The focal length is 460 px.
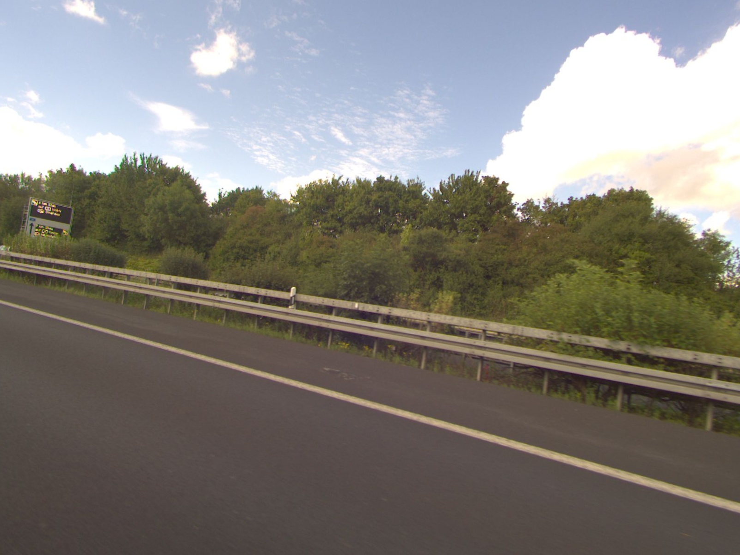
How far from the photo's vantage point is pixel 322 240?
40.5m

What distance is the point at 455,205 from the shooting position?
38.6 metres

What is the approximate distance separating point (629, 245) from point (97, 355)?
3301 cm

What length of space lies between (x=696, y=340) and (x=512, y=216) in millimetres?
32506

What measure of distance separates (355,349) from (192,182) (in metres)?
54.0

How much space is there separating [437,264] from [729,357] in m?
26.7

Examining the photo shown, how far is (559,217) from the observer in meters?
40.1

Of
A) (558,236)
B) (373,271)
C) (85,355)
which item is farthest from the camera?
(558,236)

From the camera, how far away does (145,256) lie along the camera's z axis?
53851mm

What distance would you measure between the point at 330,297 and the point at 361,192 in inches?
1366

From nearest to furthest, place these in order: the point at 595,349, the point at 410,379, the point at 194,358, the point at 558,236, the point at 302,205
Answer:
the point at 194,358 → the point at 410,379 → the point at 595,349 → the point at 558,236 → the point at 302,205

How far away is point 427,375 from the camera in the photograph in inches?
341

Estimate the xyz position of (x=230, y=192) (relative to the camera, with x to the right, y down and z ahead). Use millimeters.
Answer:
(-19932, -11690, 65517)

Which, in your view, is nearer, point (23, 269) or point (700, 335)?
point (700, 335)

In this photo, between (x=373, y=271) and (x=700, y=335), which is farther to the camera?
(x=373, y=271)

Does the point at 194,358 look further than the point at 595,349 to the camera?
No

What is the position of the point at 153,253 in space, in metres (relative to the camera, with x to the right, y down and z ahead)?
(-25.72, -2.78, 54.33)

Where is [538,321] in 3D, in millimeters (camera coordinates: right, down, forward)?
(3418, 865, 9258)

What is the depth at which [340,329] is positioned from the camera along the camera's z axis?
11.3 meters

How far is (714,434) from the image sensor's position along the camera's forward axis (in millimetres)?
6733

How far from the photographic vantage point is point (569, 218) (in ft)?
129

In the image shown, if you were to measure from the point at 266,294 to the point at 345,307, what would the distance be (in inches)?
152

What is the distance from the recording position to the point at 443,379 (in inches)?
337
